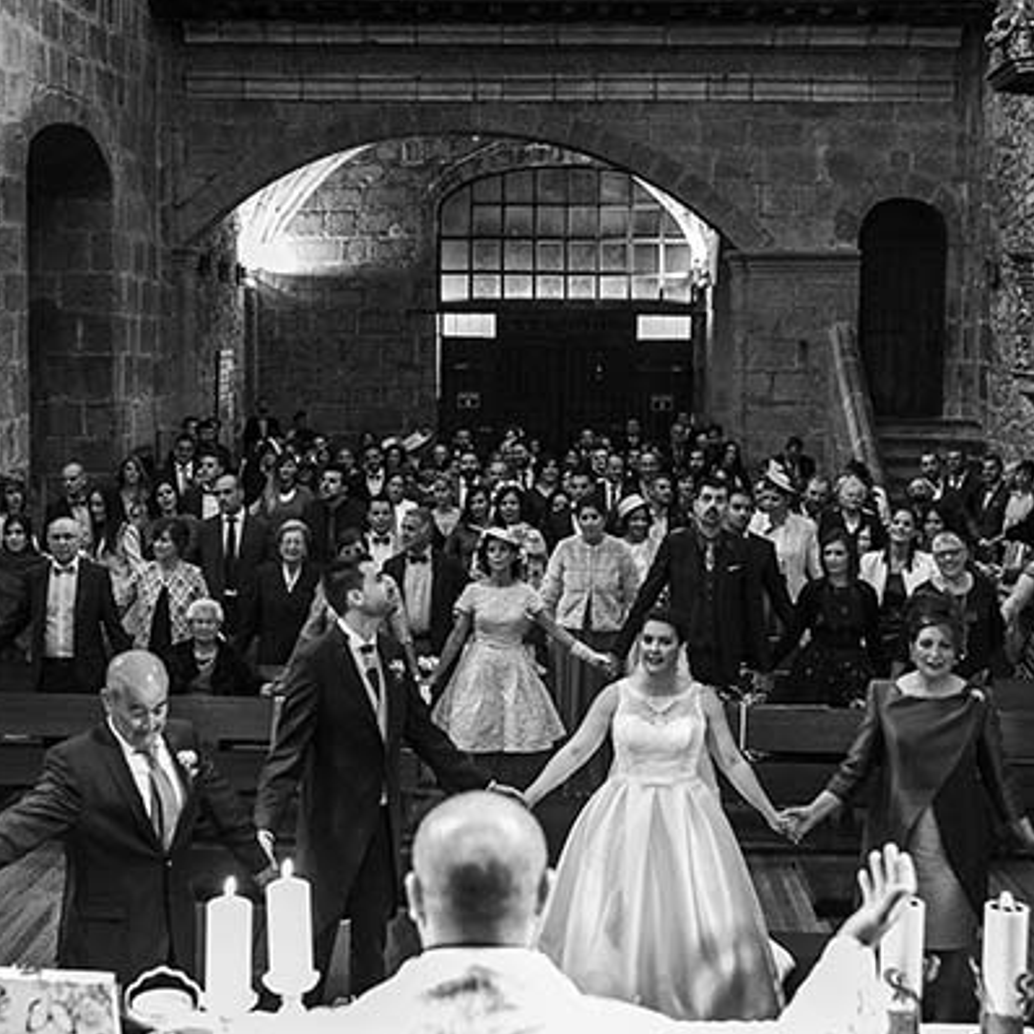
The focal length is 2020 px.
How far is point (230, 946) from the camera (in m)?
3.73
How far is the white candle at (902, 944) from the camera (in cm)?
388.7
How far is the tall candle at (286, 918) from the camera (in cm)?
378.5
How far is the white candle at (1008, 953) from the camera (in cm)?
384.0
